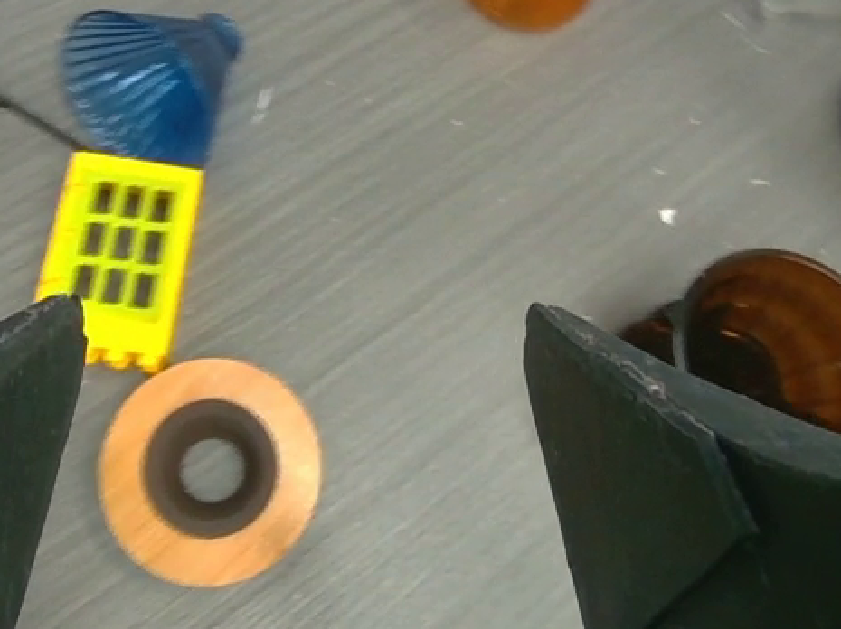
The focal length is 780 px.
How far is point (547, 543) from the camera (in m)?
0.377
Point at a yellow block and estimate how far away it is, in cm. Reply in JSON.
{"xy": [125, 219], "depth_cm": 38.1}
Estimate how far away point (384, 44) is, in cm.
47.0
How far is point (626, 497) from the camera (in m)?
0.101
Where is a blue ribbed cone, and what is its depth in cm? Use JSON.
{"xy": [141, 62], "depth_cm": 42.2}
